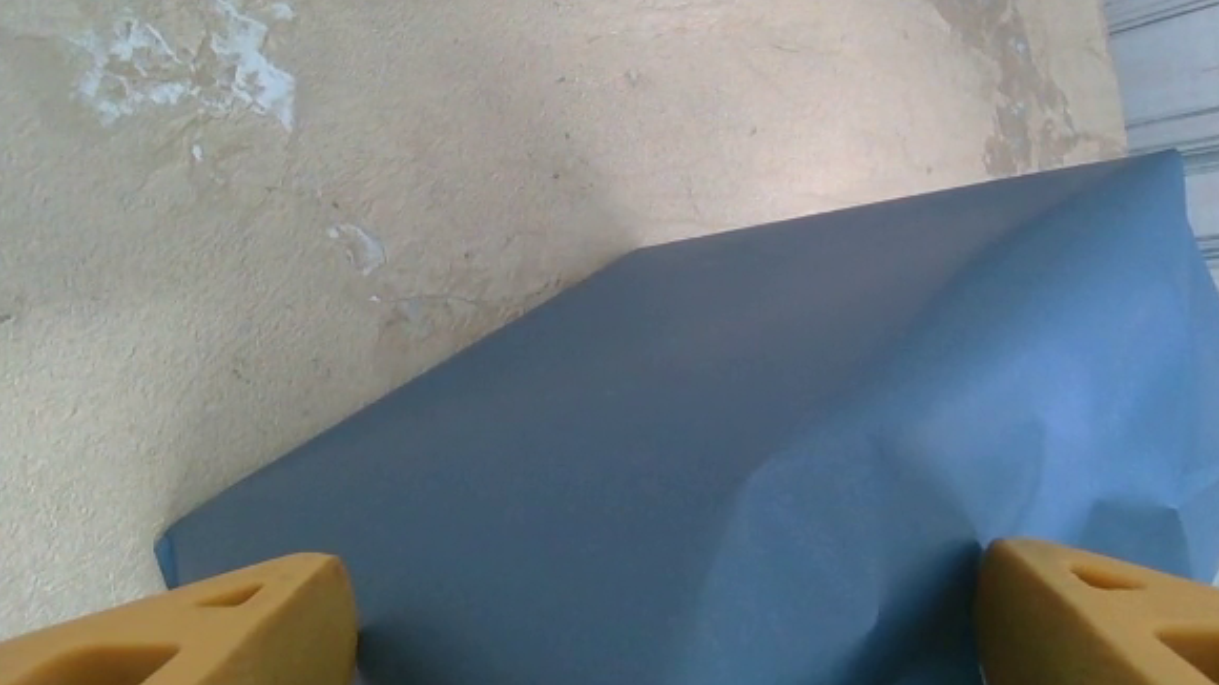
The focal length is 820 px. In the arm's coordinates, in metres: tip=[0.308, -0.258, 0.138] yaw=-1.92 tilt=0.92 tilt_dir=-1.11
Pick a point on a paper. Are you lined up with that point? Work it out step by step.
Paper: pixel (784, 478)
Where the gripper would land if lowered straight down: (656, 581)
Error right in the picture ≈ 0.003 m
Error up in the picture ≈ 0.013 m
Picture right, in the arm's axes = (cos(yaw), sin(yaw)) = (cos(-1.92), sin(-1.92)) = (-0.342, -0.940)
Picture up, in the arm's axes = (-sin(yaw), cos(yaw)) = (0.940, -0.342)
Move = error right × picture right + error up × picture up = 0.003 × (-0.342, -0.940) + 0.013 × (0.940, -0.342) = (0.011, -0.007) m
Target = tip + move = (0.308, -0.258) + (0.011, -0.007) = (0.319, -0.265) m
Length of the move = √(0.011² + (-0.007)²) = 0.013 m
Lined up (within 0.02 m)? 0.013 < 0.02, so yes
